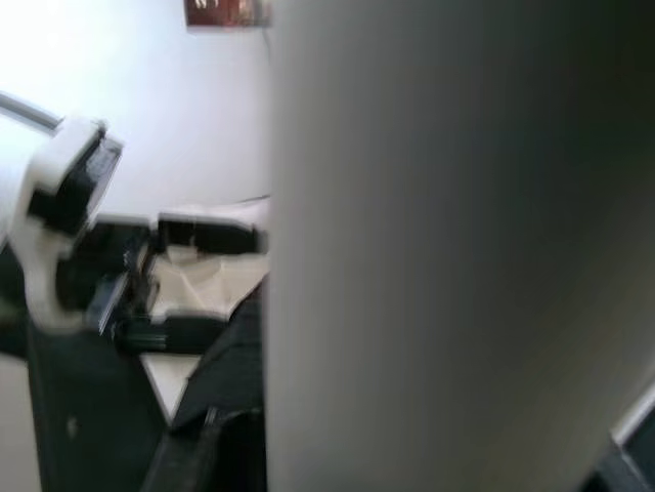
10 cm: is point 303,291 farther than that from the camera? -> no
